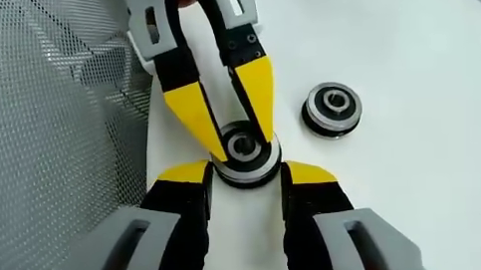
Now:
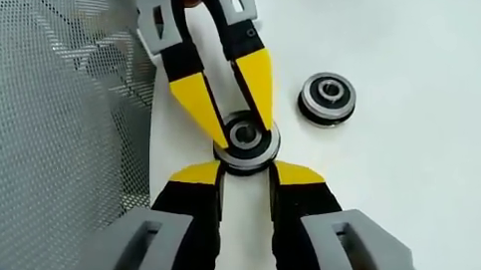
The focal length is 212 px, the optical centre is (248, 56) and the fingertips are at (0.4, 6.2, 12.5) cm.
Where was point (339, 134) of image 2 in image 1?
[344, 145]
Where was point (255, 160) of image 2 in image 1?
[255, 173]
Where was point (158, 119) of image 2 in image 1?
[154, 131]
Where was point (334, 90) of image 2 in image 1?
[339, 100]
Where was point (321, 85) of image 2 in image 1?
[326, 95]
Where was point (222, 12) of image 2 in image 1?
[220, 15]
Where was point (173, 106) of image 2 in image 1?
[169, 117]
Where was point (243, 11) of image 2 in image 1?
[243, 14]
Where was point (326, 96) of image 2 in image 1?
[331, 107]
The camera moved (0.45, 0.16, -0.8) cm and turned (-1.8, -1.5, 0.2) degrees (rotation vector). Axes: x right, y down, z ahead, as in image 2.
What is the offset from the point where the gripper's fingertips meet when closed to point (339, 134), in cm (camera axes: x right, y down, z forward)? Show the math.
Same point in image 1: (344, 145)
Lens distortion: too large to triangulate
Estimated depth ≈ 13.1 cm
Right of the camera ≈ 6.4 cm
Down from the camera ≈ 5.4 cm
From the fingertips = (right, down, depth) - fingertips = (6.4, 5.4, 13.1) - (0.4, 6.2, 12.5) = (6.0, -0.8, 0.6) cm
Between the fingers? no
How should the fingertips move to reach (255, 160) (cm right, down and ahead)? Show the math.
Same point in image 1: (255, 173)
Lens distortion: too large to triangulate
Estimated depth ≈ 11.2 cm
Right of the camera ≈ 0.4 cm
Down from the camera ≈ 6.1 cm
From the fingertips = (right, down, depth) - fingertips = (0.4, 6.1, 11.2) - (0.4, 6.2, 12.5) = (0.0, -0.1, -1.3) cm
Between the fingers? yes
